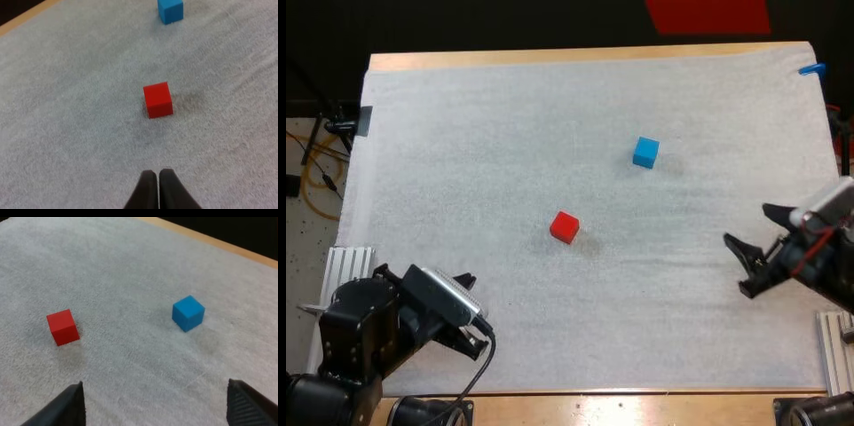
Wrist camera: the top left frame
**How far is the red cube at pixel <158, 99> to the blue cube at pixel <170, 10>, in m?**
0.204

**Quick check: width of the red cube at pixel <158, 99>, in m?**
0.039

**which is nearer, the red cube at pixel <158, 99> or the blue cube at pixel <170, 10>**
red cube

